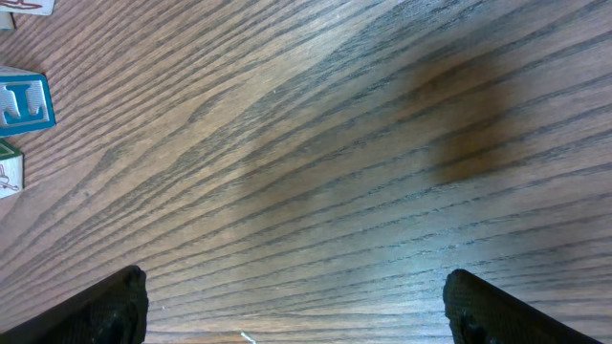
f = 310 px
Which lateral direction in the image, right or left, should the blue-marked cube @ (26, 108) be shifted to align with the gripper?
right
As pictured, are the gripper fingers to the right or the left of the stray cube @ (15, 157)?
right
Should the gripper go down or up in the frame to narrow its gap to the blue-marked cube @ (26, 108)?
up
